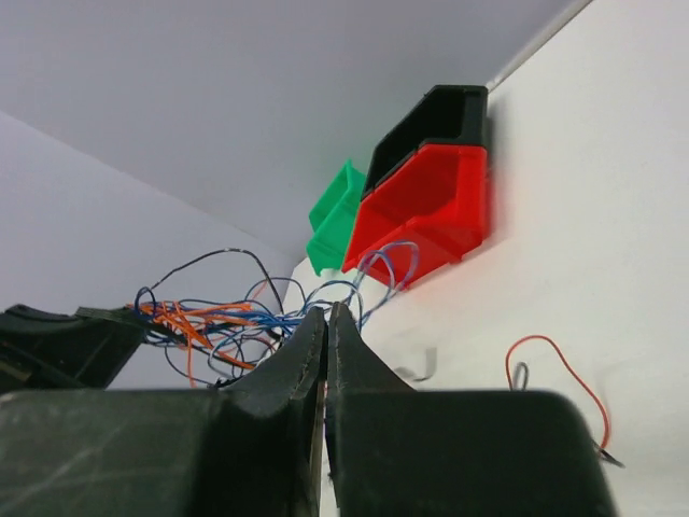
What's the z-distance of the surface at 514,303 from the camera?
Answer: about 34.9 centimetres
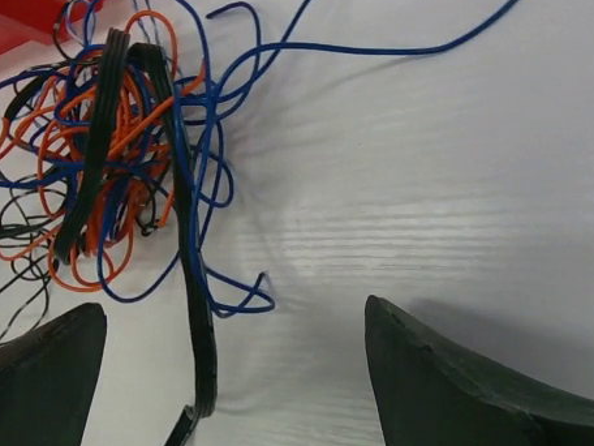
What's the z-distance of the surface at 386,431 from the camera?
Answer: about 12.7 centimetres
